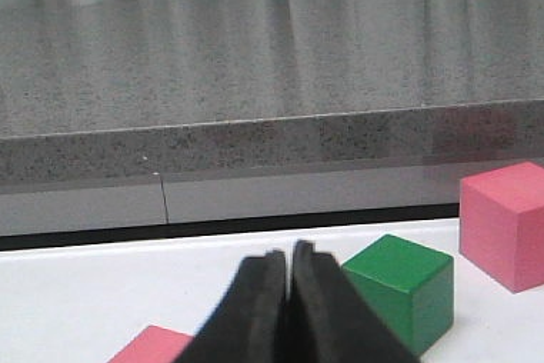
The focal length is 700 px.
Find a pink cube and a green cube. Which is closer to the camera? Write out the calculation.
Pink cube: at (524, 215), depth ~ 43.9 cm
Green cube: at (404, 279), depth ~ 39.5 cm
Compare the depths: 39.5 < 43.9
Closer to the camera: green cube
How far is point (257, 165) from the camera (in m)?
0.544
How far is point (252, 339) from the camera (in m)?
0.089
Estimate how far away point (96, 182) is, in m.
0.551
